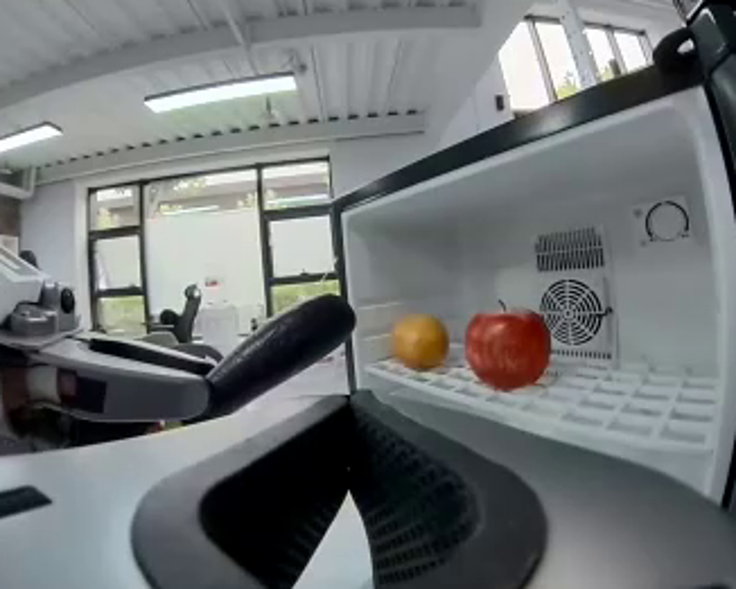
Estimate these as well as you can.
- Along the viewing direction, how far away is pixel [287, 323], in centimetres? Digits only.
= 21.9
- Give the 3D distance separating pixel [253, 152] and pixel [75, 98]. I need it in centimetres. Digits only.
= 191.1
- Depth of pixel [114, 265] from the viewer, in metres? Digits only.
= 3.641
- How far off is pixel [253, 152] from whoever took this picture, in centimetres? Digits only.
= 347.9
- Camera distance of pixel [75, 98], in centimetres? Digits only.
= 208.2
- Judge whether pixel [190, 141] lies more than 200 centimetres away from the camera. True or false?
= true
